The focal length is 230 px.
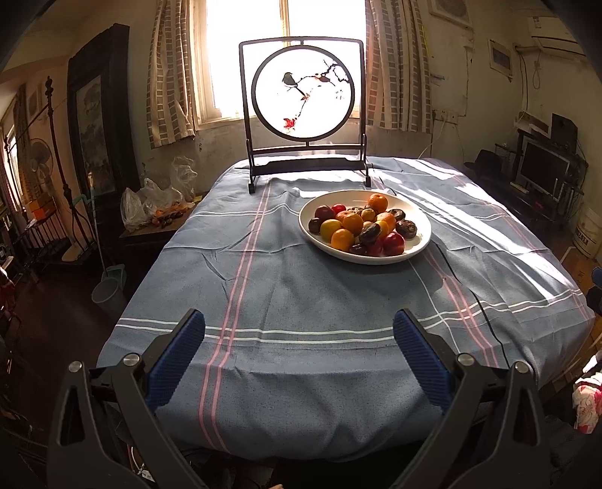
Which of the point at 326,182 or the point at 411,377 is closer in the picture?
the point at 411,377

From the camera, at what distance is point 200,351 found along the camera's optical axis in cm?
24.1

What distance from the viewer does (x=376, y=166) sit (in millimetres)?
787

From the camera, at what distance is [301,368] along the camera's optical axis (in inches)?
8.67

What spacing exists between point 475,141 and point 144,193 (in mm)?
2184

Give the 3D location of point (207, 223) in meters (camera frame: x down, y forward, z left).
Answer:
(-0.053, 0.484, 0.203)

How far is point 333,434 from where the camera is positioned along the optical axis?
0.516 feet

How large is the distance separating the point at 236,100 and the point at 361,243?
52.76 inches

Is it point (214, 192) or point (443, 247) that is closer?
point (443, 247)

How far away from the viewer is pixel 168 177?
4.117ft

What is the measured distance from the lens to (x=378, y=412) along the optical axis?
6.48 inches

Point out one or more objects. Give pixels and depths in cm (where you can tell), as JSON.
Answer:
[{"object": "thin black cable", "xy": [488, 322]}, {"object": "white oval plate", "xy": [418, 246], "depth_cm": 36.4}, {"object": "blue striped tablecloth", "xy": [286, 297], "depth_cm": 31.9}, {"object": "framed round bird screen", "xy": [303, 88], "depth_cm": 54.5}]

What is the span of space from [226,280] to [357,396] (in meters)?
0.256

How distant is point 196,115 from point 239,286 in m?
1.309

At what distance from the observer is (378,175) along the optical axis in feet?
2.353

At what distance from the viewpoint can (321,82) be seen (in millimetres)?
539

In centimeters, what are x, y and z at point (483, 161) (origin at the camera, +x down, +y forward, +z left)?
(-54.6, 105.0, -117.9)

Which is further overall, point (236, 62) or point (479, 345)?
point (236, 62)
